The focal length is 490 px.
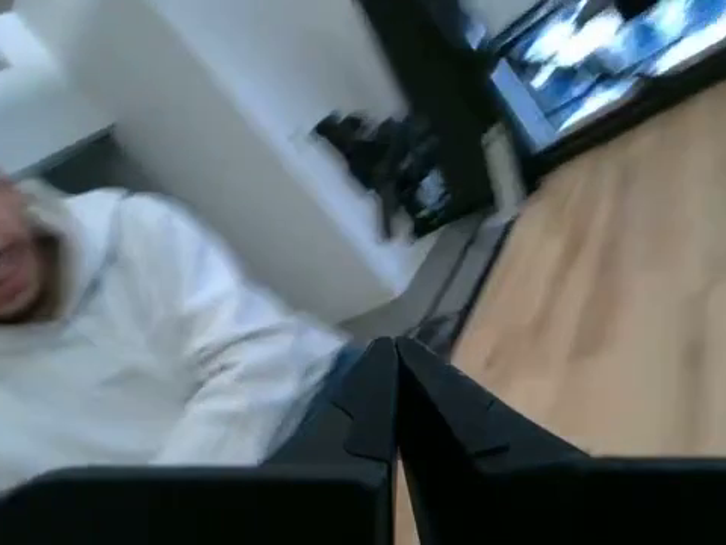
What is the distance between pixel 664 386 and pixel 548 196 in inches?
16.76

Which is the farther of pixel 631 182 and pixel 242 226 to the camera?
pixel 242 226

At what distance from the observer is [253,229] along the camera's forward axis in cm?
288.1

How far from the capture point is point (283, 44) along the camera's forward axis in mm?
2761

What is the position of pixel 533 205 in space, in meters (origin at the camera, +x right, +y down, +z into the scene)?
(0.242, -0.096, 0.705)

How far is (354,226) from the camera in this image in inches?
109.84

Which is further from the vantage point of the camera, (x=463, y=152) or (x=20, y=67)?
(x=20, y=67)

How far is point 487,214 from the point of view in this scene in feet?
2.678

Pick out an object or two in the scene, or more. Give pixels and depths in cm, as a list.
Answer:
- person (85,377): 53.9 cm

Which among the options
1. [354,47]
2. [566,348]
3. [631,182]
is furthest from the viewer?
[354,47]

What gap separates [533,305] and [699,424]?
22.6cm

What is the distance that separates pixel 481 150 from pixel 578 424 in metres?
0.563

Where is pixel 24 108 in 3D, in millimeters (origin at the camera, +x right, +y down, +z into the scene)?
(-1647, -799, 2327)

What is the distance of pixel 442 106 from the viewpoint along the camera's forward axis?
82.2cm

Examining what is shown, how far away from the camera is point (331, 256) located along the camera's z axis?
2.870 m

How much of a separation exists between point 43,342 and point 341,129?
52.4cm

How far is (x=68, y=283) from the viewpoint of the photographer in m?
0.543

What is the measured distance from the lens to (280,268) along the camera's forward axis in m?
2.990
